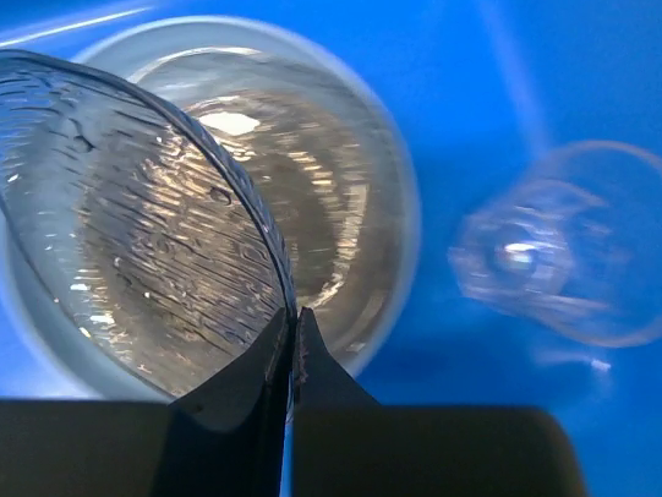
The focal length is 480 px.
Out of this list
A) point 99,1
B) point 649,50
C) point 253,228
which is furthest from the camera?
point 99,1

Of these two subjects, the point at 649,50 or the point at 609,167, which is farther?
the point at 609,167

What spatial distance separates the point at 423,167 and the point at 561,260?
93 millimetres

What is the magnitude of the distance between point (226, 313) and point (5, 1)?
0.738 ft

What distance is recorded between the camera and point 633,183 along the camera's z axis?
23.3 cm

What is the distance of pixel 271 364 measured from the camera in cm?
9.7

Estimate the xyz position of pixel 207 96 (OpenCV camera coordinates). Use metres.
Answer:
(-0.059, -0.073, 0.229)

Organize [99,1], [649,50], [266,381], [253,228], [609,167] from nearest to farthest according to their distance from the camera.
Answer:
[266,381]
[253,228]
[649,50]
[609,167]
[99,1]

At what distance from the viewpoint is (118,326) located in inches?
6.77

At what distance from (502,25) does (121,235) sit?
0.814 ft

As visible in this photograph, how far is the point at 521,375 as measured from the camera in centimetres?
27.6

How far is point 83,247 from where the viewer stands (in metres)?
0.17

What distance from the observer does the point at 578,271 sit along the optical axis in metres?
0.27

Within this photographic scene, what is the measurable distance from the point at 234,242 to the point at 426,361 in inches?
6.42

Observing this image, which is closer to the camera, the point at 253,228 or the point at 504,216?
the point at 253,228

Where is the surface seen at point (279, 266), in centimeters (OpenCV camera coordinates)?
(-1.6, 0.5, 14.4)

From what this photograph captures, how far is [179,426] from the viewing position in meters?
0.04

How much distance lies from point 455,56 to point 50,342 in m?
0.27

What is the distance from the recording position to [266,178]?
0.24m

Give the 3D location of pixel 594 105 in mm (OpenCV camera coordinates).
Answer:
(133, -72, 249)

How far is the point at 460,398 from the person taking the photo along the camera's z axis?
0.27 metres

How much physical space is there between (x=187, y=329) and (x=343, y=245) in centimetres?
10.1

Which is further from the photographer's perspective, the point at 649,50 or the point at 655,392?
the point at 655,392
